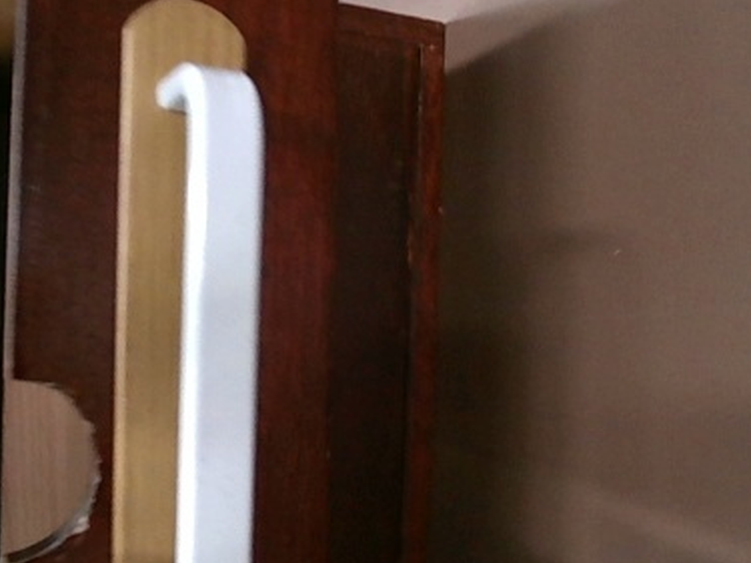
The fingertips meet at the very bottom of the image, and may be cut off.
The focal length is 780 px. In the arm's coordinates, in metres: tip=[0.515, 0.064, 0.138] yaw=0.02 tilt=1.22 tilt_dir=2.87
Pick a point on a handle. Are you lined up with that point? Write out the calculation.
Handle: at (221, 365)
Where the gripper would land, going straight down: (709, 497)
Error right in the image ≈ 0.014 m (measured parallel to the ground, though from here the point appears left of the landing spot)
Error up in the image ≈ 0.038 m
Image right, in the arm's axes = (cos(yaw), sin(yaw)) = (cos(0.02), sin(0.02)) = (1.000, 0.020)
Image up, in the arm's axes = (-sin(yaw), cos(yaw)) = (-0.020, 1.000)
Move = error right × image right + error up × image up = 0.014 × (1.000, 0.020) + 0.038 × (-0.020, 1.000) = (0.013, 0.038) m
Target = tip + move = (0.515, 0.064) + (0.013, 0.038) = (0.528, 0.102) m
Length of the move = √(0.013² + 0.038²) = 0.040 m
Lined up (within 0.02 m)? 0.040 ≥ 0.02, so no
